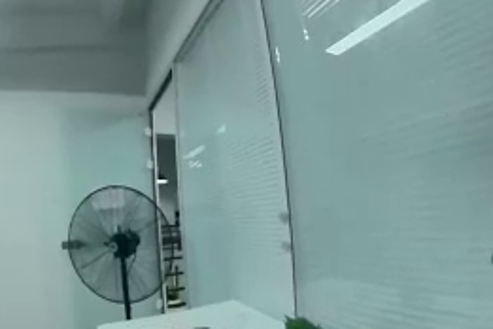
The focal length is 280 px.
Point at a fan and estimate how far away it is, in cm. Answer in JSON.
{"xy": [110, 244], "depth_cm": 171.9}
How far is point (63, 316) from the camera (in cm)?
227.1
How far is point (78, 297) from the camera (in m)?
2.348
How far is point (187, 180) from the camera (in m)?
1.782
